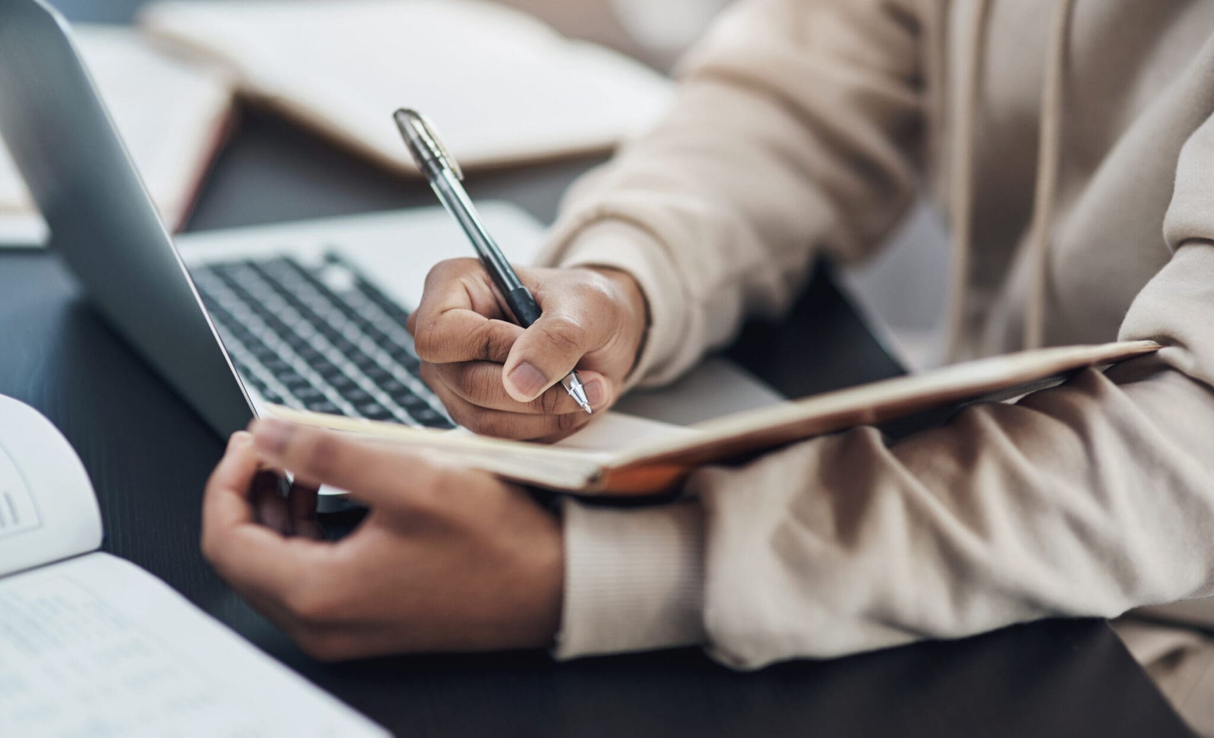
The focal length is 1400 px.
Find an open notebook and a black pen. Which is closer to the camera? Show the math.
Open notebook: at (740, 432), depth ≈ 37.5 cm
Black pen: at (472, 225), depth ≈ 48.9 cm
Compare the depths: 37.5 < 48.9
Closer: open notebook
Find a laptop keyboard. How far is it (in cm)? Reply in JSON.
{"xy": [318, 337], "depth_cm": 56.2}
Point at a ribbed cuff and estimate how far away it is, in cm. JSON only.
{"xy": [646, 276], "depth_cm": 53.7}
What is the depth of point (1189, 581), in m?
0.419
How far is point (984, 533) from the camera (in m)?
0.409
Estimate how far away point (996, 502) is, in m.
0.412
